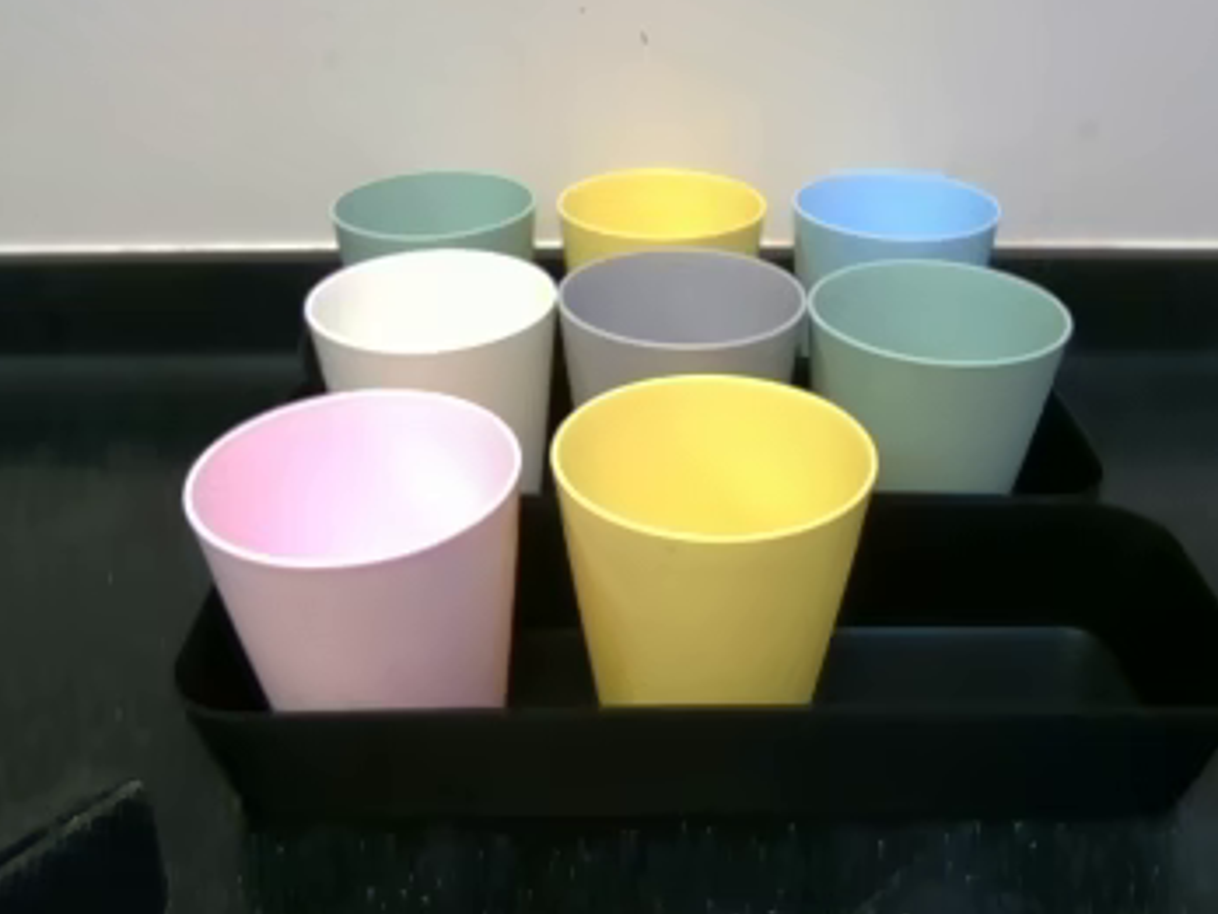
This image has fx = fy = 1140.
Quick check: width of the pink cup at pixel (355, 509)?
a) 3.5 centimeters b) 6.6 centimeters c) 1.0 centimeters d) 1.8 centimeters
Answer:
b
